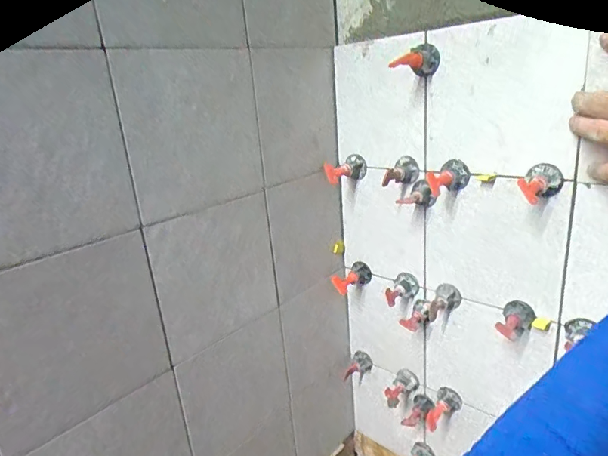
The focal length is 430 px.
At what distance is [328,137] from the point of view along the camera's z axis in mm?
556

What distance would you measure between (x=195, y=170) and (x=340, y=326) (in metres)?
0.33

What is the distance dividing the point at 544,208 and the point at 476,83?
0.14 metres

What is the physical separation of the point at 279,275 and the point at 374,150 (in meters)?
0.20

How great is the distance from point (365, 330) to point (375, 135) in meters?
0.29

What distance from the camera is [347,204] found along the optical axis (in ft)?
1.94

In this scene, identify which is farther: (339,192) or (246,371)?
(339,192)

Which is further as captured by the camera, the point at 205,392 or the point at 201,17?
the point at 205,392

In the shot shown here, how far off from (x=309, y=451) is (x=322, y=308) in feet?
0.69

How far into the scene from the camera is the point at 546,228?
0.43 meters

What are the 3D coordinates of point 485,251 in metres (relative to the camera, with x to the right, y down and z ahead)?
(0.202, 0.026, 0.476)

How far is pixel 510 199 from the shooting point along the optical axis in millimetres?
443

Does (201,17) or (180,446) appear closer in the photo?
(201,17)

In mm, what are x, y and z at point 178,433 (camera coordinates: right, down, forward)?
(-130, 213, 443)

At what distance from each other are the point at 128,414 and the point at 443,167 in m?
0.41

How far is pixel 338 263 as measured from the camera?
2.004ft

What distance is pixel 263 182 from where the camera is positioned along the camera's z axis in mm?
481

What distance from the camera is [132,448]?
40.4 centimetres

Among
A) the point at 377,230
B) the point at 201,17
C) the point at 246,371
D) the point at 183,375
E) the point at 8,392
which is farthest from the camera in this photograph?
the point at 377,230

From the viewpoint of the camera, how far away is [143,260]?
38.4 cm

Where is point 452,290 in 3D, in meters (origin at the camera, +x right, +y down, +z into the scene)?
(0.178, 0.075, 0.512)

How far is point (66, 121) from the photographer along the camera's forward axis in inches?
10.51

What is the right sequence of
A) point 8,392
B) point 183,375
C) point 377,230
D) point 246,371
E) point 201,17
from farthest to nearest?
1. point 377,230
2. point 246,371
3. point 183,375
4. point 201,17
5. point 8,392
